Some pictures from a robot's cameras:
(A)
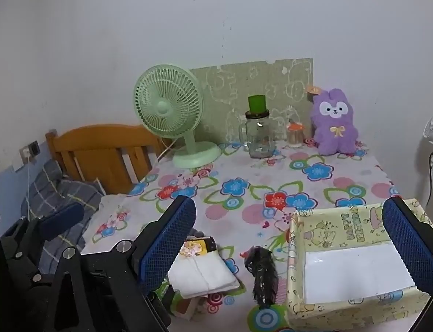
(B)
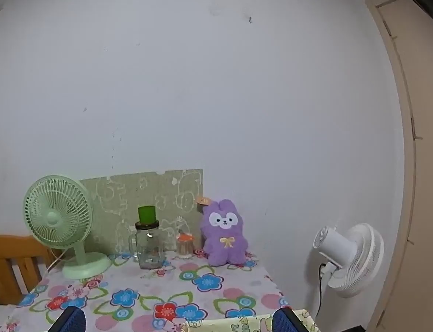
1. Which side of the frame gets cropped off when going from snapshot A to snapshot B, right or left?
left
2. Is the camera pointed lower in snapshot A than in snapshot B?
yes
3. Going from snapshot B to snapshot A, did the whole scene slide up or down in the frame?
up
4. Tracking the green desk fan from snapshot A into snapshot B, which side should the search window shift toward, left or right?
left
